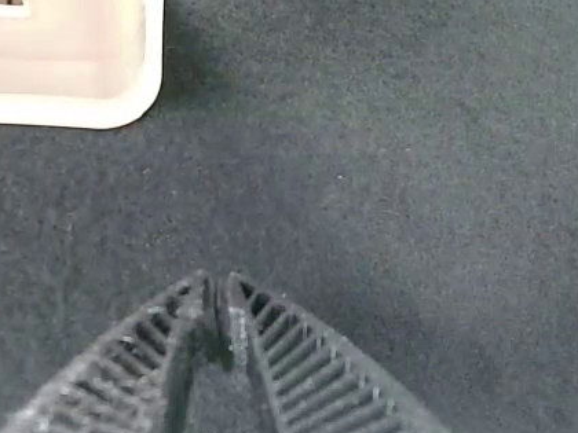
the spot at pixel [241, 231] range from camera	7in
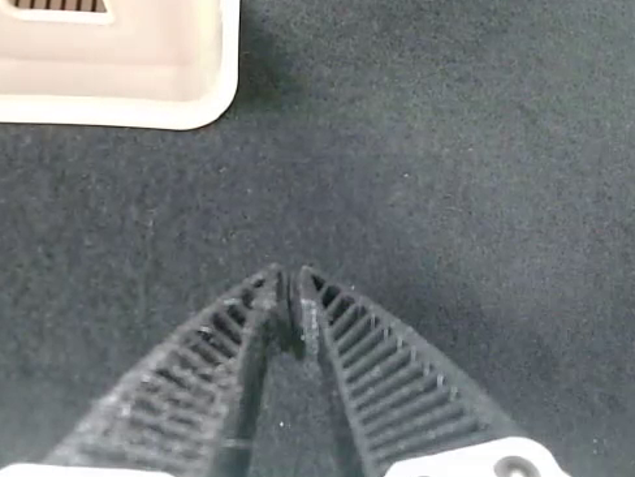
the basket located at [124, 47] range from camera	6in
